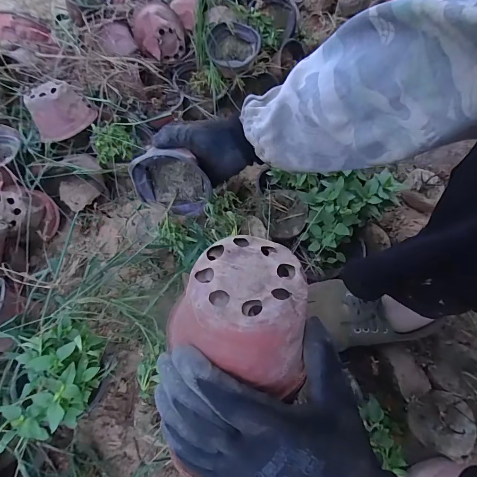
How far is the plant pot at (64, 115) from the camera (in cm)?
56.2
